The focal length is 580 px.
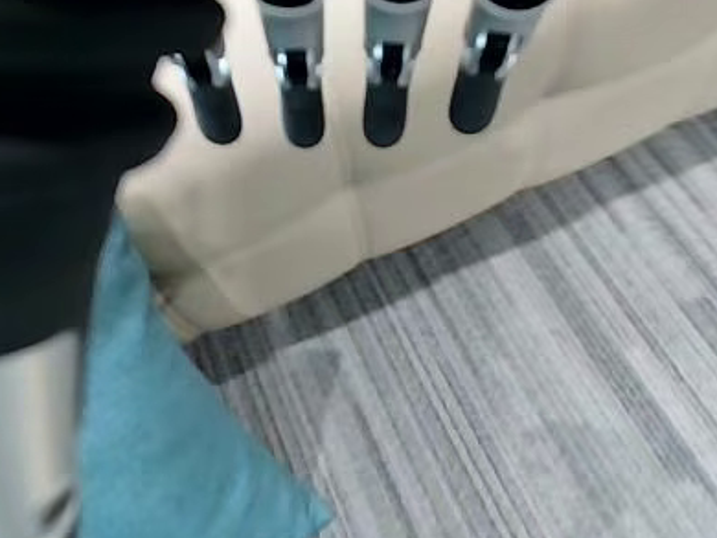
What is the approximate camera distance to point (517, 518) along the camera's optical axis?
0.581m

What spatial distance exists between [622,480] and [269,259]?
0.405m

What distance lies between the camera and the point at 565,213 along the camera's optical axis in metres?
0.707

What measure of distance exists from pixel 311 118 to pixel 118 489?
33.8 cm

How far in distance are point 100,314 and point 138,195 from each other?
3.91 inches

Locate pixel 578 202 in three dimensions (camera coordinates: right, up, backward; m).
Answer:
(0.268, 0.081, -0.711)

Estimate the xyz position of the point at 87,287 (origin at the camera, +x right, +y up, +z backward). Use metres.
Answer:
(-0.032, -0.002, -0.069)

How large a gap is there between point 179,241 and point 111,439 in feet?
0.542

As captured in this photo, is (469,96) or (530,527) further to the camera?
(530,527)

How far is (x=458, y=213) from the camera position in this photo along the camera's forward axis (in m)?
0.654

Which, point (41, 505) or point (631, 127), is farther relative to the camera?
point (631, 127)

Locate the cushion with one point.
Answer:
[159, 504]

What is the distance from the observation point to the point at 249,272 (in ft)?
1.861

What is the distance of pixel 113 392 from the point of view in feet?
1.251

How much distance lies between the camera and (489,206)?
671 mm

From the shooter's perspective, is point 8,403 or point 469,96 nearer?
point 8,403

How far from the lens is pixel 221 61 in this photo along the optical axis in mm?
142

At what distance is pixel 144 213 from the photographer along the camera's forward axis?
44.2 centimetres
